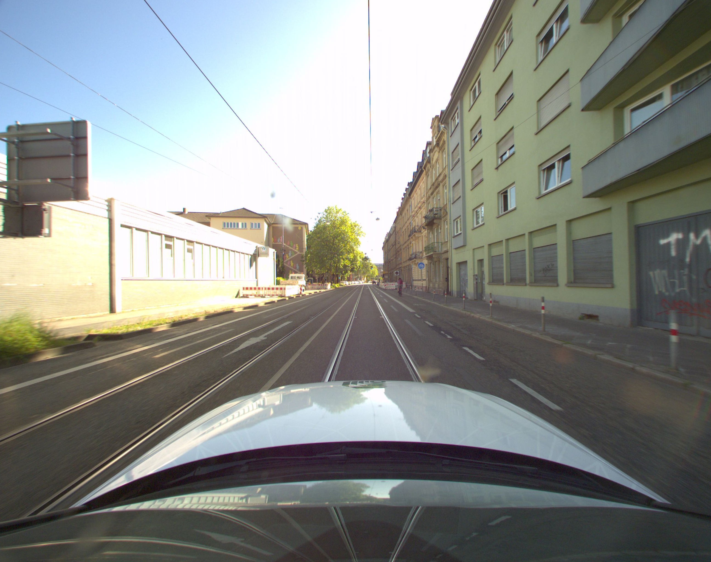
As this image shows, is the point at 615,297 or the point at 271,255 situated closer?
the point at 615,297

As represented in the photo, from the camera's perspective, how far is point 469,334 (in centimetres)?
768

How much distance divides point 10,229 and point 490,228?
20.7 meters

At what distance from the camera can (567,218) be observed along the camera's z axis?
9807 mm

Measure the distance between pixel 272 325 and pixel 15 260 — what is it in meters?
9.59

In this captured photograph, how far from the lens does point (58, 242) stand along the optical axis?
1087 centimetres

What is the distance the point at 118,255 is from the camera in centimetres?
1334

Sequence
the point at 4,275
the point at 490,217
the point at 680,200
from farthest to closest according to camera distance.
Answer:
the point at 490,217 → the point at 4,275 → the point at 680,200

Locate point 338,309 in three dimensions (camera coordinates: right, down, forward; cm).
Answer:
(-118, 160, 1457)

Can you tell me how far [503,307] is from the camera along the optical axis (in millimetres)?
13535

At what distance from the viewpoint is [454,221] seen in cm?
2171

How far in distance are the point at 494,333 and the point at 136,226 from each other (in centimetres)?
1813

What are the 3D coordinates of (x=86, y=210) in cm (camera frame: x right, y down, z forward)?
(-1232, -305, 1195)

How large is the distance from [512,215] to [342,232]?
1630 inches

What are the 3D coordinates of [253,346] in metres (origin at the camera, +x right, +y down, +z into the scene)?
(-2.55, 1.57, 6.31)

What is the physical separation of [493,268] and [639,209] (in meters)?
8.76

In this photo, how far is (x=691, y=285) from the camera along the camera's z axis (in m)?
6.31

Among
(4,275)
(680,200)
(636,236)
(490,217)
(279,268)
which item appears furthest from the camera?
(279,268)

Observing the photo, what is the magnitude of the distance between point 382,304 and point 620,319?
11222 mm

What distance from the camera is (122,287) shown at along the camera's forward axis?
13.7 m

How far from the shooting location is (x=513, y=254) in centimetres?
1385

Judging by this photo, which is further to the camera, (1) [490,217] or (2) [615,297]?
(1) [490,217]

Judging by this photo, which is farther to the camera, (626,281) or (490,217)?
(490,217)
